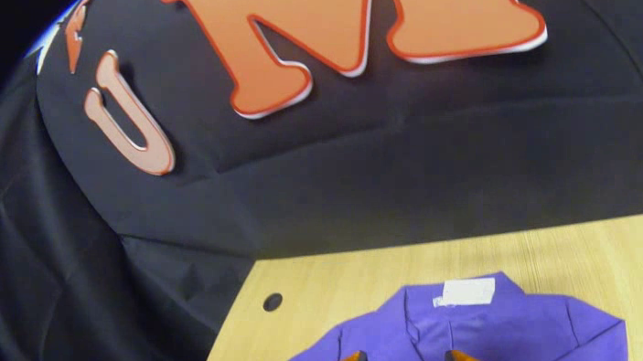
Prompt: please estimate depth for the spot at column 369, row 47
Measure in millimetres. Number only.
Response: 257

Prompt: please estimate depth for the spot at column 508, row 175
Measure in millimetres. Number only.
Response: 338

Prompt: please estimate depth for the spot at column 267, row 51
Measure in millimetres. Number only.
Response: 282

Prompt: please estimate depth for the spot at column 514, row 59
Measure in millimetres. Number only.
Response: 220

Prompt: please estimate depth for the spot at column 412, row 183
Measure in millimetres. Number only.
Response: 395

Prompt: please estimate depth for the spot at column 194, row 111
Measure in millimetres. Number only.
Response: 376

